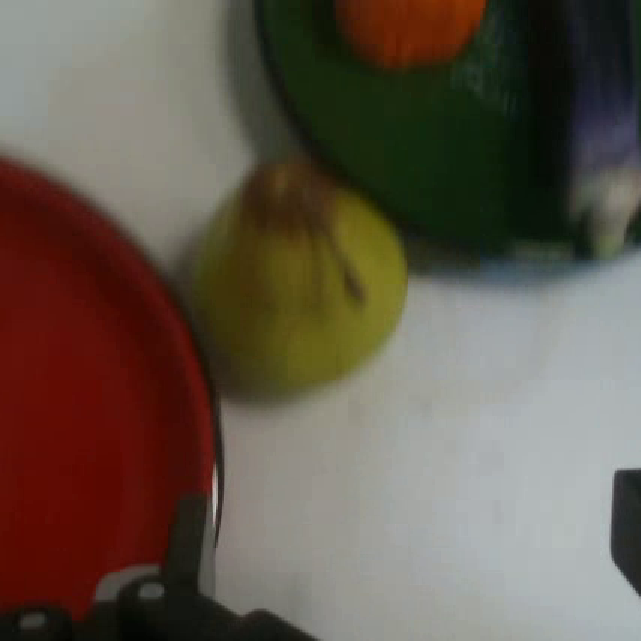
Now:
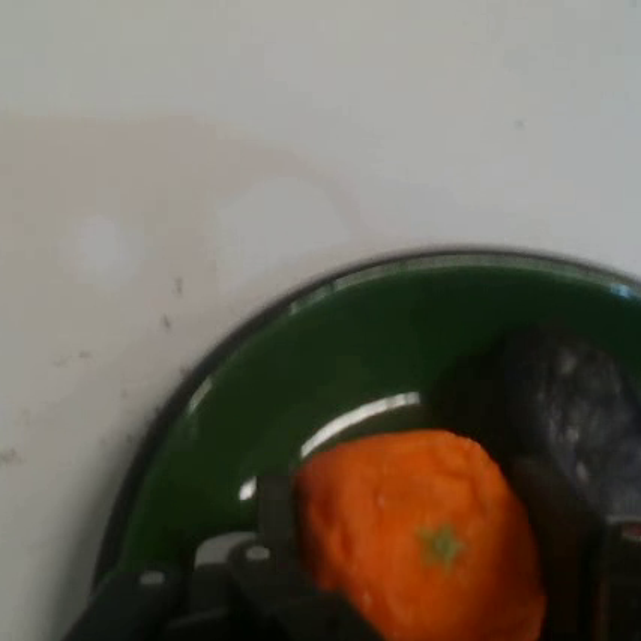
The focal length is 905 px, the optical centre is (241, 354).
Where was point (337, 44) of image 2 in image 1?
out of view
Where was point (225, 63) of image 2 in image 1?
out of view
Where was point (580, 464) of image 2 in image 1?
out of view
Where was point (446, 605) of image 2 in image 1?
out of view
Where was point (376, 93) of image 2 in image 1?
out of view
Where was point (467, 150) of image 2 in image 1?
out of view
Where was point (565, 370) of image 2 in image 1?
out of view
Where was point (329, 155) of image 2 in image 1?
out of view
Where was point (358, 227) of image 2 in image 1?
out of view
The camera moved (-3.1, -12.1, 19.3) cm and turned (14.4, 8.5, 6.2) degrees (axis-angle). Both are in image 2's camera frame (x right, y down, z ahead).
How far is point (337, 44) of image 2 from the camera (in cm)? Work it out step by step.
Same point in image 1: out of view, so can't triangulate
Depth ≈ 33.6 cm
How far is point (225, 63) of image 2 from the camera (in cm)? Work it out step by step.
Same point in image 1: out of view, so can't triangulate
Depth ≈ 32.3 cm
